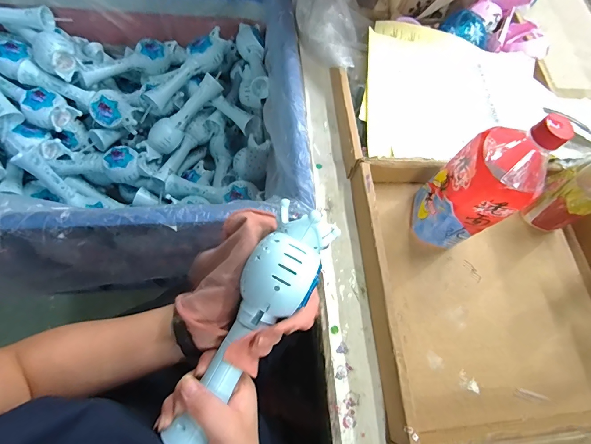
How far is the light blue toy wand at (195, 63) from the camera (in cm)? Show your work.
Edges: (145, 102), (225, 40)
Actual span ≈ 23.1 cm
Span in pixels = √((225 - 145)² + (102 - 40)²) = 101 px
Focal length ≈ 340 px
Distance = focal length × actual span / span in pixels = 340 × 23.1 / 101 = 77.8 cm
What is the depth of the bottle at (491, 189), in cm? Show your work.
Edges: (424, 243), (560, 114)
Actual span ≈ 23.0 cm
Span in pixels = √((560 - 424)² + (243 - 114)²) = 187 px
Distance = focal length × actual span / span in pixels = 340 × 23.0 / 187 = 41.8 cm
